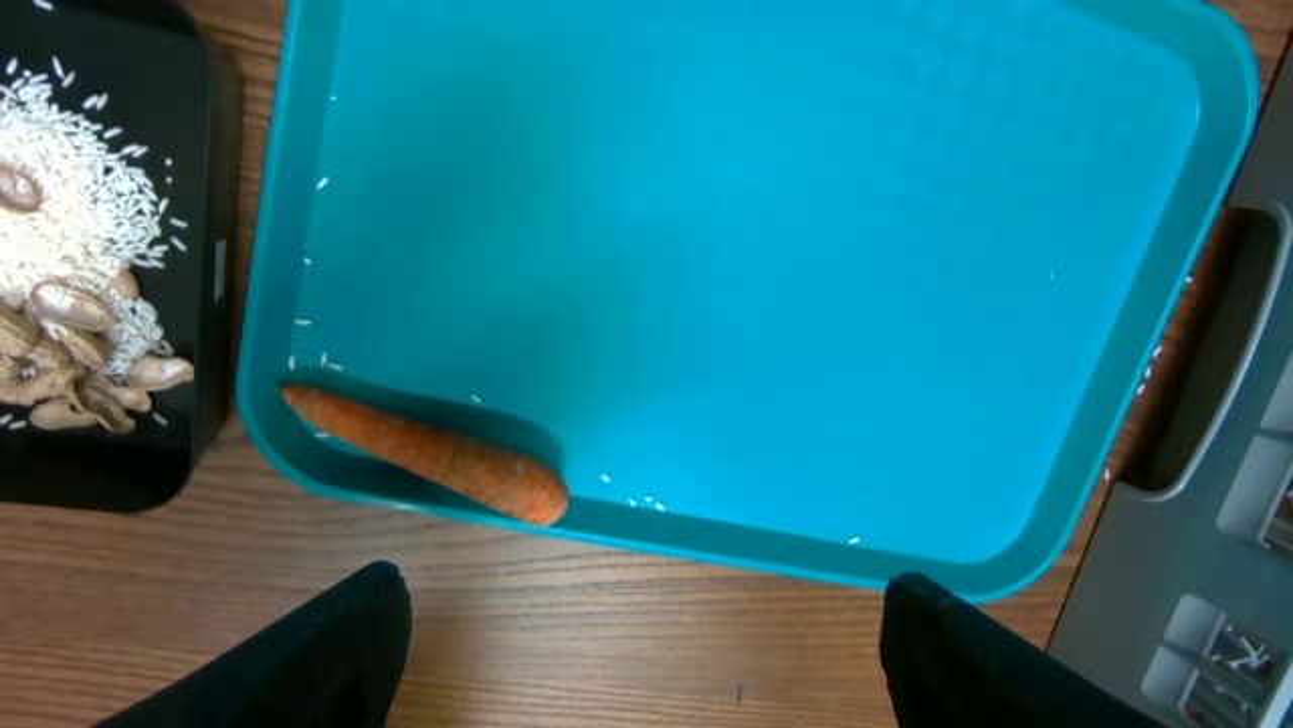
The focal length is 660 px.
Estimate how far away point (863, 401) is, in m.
0.33
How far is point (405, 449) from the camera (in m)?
0.27
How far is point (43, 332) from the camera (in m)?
0.26
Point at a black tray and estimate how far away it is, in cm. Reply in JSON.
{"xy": [136, 51], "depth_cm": 23.9}
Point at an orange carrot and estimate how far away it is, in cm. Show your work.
Pixel: (495, 476)
Endpoints: (281, 391), (566, 505)
Span in the image = sqrt((566 - 281)^2 + (505 - 391)^2) = 307 px
Actual span: about 12.7 cm
Depth = focal length * actual span / span in the image = 660 * 12.7 / 307 = 27.3 cm
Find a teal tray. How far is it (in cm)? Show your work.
Pixel: (752, 249)
Endpoints: (261, 207), (1171, 309)
Span in the image = sqrt((1171 - 261)^2 + (309 - 207)^2) = 916 px
Actual span: about 41.5 cm
Depth = focal length * actual span / span in the image = 660 * 41.5 / 916 = 29.9 cm
